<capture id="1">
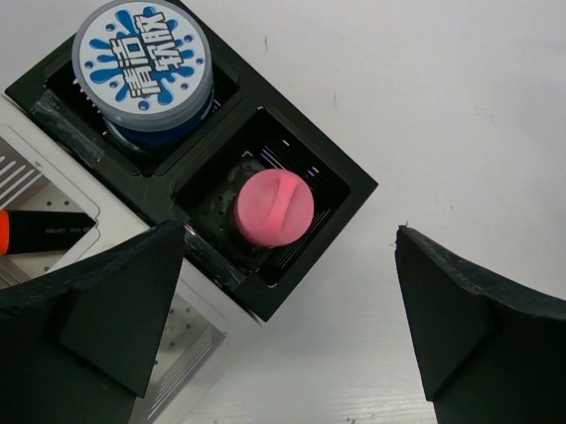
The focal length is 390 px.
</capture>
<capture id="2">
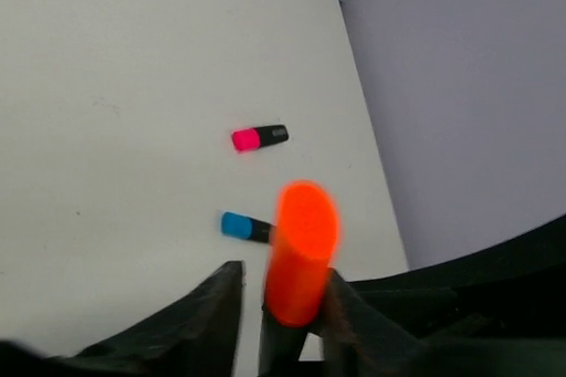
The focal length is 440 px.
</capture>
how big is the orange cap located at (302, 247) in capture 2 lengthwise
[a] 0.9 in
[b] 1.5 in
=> b
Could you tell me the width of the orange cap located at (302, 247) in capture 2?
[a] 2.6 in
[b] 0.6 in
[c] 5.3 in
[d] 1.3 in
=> b
